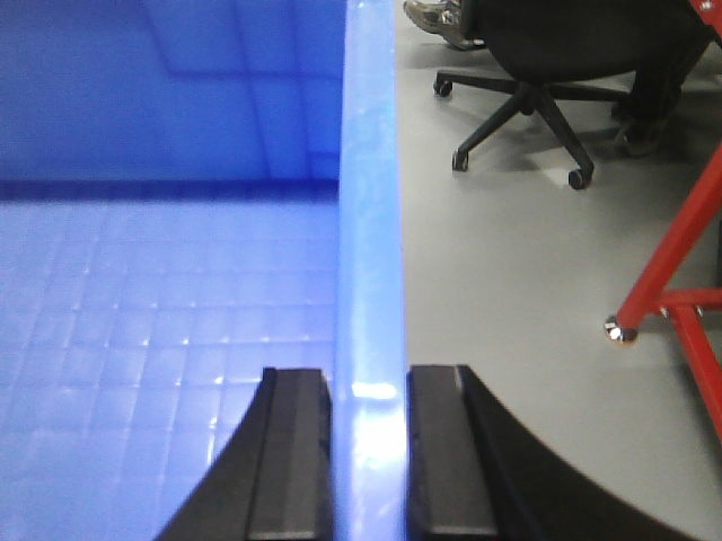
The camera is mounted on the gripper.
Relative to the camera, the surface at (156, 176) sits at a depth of 33.0 centimetres.
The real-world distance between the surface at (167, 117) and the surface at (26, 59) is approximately 7.0 centimetres.
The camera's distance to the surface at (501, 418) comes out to 9.0 centimetres.
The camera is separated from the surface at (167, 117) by 29.0 centimetres.
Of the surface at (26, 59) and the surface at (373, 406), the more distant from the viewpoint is the surface at (26, 59).
